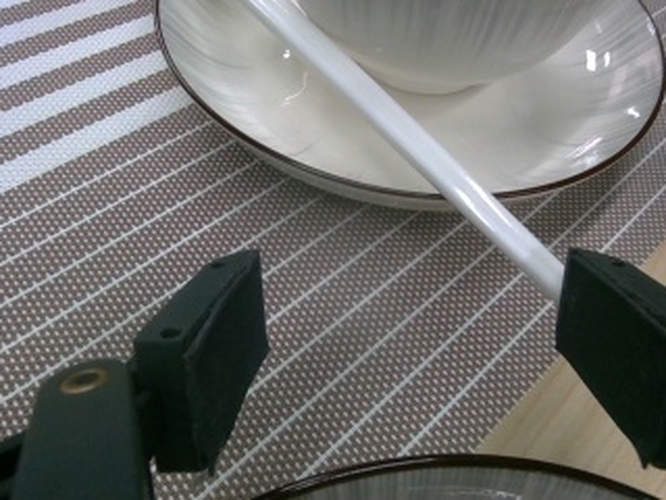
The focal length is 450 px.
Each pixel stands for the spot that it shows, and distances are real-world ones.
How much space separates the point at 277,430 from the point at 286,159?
0.07 meters

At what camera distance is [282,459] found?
0.12 metres

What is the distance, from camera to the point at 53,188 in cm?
15.4

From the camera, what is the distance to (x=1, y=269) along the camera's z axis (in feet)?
0.46

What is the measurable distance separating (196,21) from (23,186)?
8.0 centimetres

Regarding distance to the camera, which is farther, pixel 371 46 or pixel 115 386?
pixel 371 46

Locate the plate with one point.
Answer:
(240,115)

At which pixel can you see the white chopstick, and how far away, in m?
(417, 157), 0.120 m

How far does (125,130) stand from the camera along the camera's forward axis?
167mm

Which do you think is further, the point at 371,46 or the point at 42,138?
the point at 42,138

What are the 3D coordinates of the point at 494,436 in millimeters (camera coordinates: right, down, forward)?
(44, 51, 119)

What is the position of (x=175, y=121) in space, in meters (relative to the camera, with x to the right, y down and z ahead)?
(-0.057, -0.047, 0.170)

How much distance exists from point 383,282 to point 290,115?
71 mm

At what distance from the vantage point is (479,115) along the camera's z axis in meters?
0.17

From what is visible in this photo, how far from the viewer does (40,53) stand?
0.18 meters

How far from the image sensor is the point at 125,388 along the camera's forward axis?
0.204 ft

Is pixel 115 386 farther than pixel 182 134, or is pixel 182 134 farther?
pixel 182 134

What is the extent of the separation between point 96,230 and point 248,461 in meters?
0.09

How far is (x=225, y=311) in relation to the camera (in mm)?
77
